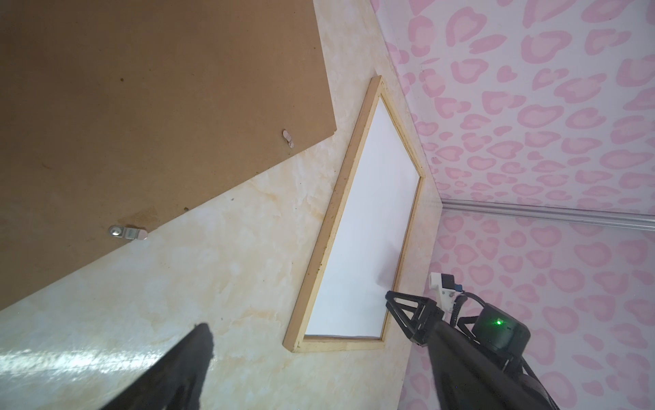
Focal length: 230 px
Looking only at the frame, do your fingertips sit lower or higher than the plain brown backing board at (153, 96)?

lower

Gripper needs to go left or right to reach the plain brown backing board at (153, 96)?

left

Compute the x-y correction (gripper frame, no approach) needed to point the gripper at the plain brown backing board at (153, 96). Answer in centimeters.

left: 12.5, up: 7.8

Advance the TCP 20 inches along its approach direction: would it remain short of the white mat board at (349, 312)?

no

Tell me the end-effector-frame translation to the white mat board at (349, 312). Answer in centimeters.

right: 6.1, down: 27.8, forward: 24.1

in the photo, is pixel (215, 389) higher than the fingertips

no

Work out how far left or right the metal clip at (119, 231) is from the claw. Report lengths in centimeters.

left: 14.6

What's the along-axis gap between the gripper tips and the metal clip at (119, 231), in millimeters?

84

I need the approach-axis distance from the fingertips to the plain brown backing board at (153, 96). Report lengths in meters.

0.133

